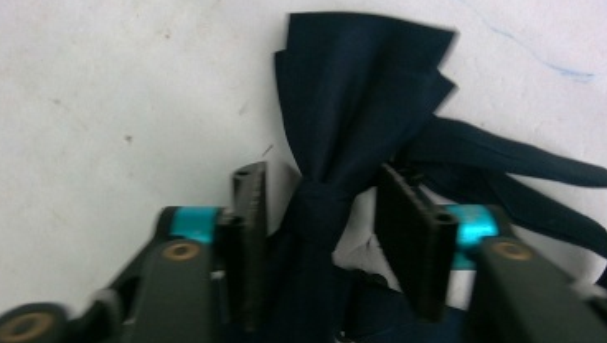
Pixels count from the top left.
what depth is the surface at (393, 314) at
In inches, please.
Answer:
3.6in
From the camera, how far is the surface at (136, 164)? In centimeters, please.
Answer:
11.2cm
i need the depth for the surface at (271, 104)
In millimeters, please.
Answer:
114mm
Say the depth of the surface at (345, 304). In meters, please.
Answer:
0.094m
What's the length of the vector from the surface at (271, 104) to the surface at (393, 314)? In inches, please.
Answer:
2.8in
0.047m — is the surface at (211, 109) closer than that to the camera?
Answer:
no
